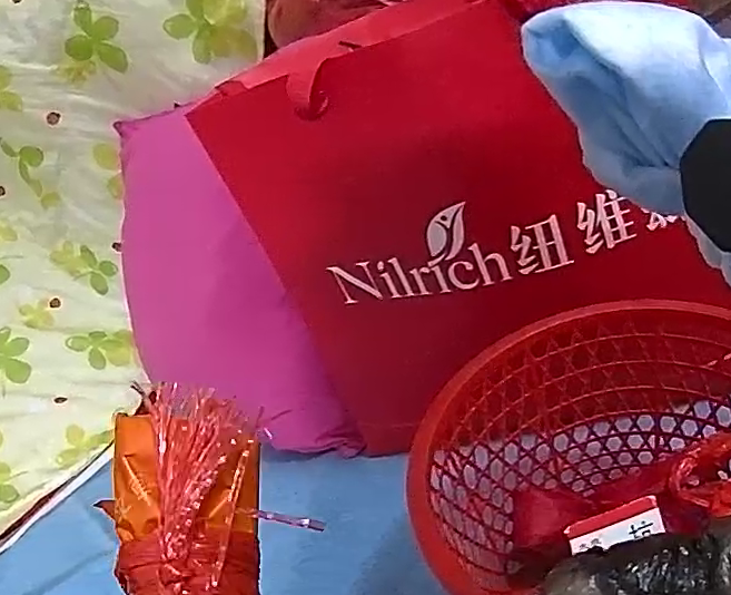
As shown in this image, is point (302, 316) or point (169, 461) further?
point (302, 316)

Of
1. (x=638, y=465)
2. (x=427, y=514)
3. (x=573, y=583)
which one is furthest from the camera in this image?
(x=638, y=465)

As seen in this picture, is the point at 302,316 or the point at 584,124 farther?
the point at 302,316

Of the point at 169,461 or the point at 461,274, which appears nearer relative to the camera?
the point at 169,461

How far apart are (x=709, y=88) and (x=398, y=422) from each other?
48.1cm

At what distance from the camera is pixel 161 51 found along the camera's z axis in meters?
0.75

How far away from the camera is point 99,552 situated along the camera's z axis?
2.076 ft

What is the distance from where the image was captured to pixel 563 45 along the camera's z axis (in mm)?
95

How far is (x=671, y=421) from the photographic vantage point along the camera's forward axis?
1.331 feet

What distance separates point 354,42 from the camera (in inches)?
19.48

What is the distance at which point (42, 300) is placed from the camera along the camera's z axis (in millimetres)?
997

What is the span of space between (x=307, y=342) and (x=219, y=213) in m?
0.14

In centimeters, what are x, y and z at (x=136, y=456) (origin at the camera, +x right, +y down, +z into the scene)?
(-3.9, 2.7, 11.1)

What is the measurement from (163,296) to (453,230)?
365 mm

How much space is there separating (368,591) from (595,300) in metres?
0.26

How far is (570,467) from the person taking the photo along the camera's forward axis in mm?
426

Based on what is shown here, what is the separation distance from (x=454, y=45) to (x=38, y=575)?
0.66 m

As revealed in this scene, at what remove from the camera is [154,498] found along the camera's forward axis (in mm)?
106

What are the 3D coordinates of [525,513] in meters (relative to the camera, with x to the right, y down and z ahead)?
(0.099, 0.121, 0.385)

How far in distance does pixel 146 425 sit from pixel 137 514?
0.66 inches

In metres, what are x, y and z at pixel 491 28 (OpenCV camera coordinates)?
(0.076, -0.150, 0.356)

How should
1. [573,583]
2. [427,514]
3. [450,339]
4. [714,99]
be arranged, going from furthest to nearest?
[450,339] → [427,514] → [573,583] → [714,99]

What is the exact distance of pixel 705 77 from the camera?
0.294 ft
